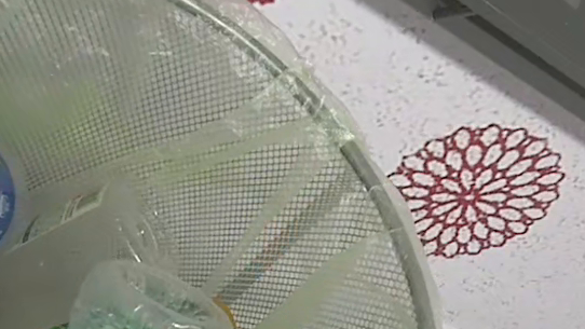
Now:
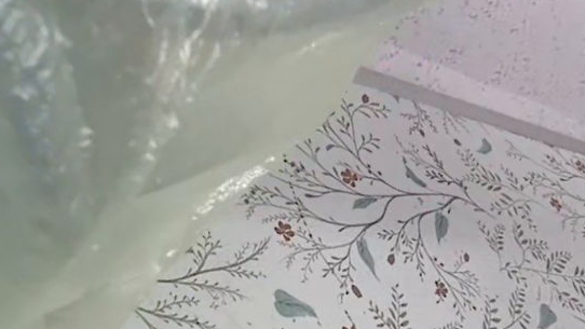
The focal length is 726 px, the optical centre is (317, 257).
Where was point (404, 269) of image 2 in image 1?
out of view
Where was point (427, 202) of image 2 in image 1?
out of view
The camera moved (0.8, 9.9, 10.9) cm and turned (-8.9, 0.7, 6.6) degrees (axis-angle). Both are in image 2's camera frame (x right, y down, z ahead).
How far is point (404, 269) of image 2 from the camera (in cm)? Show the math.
Match in image 1: out of view, so can't triangulate
Depth by eye ≈ 52.2 cm
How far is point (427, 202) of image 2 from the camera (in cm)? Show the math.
Match in image 1: out of view, so can't triangulate
Depth by eye ≈ 57.1 cm
